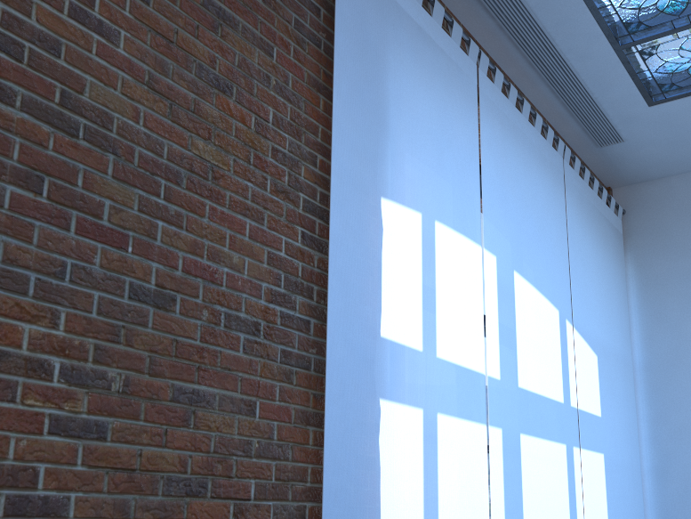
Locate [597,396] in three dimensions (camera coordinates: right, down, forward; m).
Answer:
(1.71, 0.93, 5.24)

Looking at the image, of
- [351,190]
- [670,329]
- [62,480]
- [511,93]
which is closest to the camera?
[62,480]

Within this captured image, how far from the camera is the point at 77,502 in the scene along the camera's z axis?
1.96 metres

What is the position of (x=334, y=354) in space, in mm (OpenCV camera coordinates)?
(-38, 344, 2836)

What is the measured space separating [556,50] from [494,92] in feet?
1.89

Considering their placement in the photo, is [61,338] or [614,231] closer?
[61,338]

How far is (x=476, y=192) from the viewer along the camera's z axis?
4.12 m

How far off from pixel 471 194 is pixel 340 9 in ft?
4.06

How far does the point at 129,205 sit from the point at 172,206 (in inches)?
6.5

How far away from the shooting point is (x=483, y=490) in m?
3.62

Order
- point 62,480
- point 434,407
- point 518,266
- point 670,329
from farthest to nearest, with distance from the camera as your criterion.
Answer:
point 670,329, point 518,266, point 434,407, point 62,480

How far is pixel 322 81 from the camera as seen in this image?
10.6 ft

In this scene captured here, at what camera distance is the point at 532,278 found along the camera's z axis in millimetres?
4592

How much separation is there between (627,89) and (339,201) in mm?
3018

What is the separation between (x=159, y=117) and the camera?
2.44 m

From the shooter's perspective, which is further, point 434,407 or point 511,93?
point 511,93

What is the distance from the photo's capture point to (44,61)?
7.00ft

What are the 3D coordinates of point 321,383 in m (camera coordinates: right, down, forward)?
(-0.09, 0.45, 2.87)

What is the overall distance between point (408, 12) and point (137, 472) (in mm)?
2576

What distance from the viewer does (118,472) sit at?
208cm

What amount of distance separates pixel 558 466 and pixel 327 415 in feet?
7.35

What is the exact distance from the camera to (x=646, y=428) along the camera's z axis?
5974 mm

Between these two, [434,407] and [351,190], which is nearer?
[351,190]
